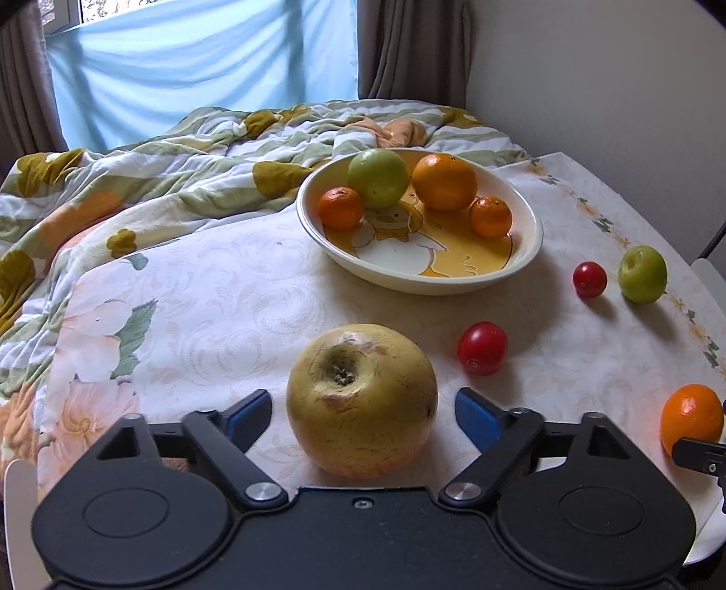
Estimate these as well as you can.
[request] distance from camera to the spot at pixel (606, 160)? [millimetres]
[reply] 683 mm
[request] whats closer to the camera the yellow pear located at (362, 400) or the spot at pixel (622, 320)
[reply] The yellow pear located at (362, 400)
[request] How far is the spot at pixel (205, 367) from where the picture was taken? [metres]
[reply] 0.188 m
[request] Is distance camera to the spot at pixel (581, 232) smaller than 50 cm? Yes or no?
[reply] Yes
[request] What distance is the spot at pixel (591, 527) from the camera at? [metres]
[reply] 0.043 m
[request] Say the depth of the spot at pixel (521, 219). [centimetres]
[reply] 25.5 cm
